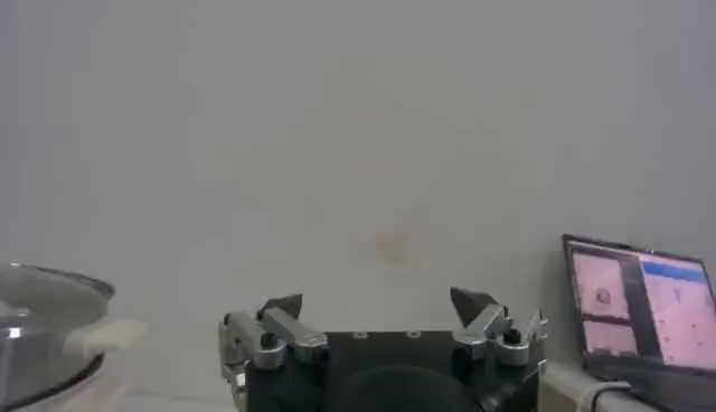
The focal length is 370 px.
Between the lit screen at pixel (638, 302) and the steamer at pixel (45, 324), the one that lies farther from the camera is the lit screen.
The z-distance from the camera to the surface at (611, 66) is 782 millimeters.
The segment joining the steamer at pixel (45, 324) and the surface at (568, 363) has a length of 815 millimeters.
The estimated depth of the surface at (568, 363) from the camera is 709 millimeters.
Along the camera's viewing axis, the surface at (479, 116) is 733 millimeters out.
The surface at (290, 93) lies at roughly 689 millimeters from the camera.
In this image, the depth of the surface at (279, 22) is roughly 689 millimeters.
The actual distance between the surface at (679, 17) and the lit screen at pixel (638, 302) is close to 645 millimeters.
